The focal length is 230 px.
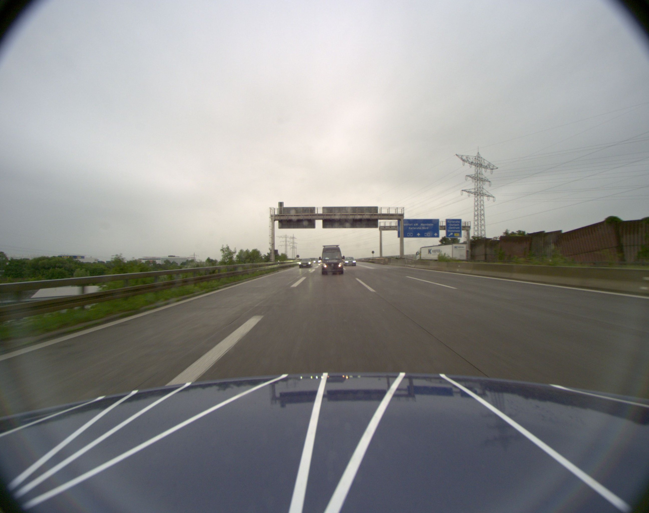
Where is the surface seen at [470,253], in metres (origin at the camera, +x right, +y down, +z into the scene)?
(24.38, -0.88, 38.38)

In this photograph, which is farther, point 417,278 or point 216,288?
point 417,278

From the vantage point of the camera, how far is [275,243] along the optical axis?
35648mm

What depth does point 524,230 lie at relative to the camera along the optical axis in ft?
153

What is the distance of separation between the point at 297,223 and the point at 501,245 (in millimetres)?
37104

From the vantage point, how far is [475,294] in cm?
886

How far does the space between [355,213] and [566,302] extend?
30079mm

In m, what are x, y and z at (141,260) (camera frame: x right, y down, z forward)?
(-15.60, 0.11, 19.25)

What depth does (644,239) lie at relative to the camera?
22.7 metres

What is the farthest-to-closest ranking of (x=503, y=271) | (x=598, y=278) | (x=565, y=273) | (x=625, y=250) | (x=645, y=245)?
(x=625, y=250) > (x=645, y=245) > (x=503, y=271) > (x=565, y=273) > (x=598, y=278)

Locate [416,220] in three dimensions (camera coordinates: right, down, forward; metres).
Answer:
(19.74, -8.35, 49.46)

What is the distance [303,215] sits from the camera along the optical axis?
3596cm

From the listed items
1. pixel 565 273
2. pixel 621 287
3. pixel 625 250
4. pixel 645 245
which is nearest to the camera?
pixel 621 287

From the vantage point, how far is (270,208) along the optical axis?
35.0 m

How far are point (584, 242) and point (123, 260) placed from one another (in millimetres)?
48846

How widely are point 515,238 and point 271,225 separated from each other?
134ft

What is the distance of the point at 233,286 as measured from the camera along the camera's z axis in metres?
14.0

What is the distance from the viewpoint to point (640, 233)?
75.7ft

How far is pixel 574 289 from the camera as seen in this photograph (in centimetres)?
939

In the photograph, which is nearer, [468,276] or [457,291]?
[457,291]

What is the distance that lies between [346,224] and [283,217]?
1022 cm

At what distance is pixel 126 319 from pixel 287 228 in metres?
31.2
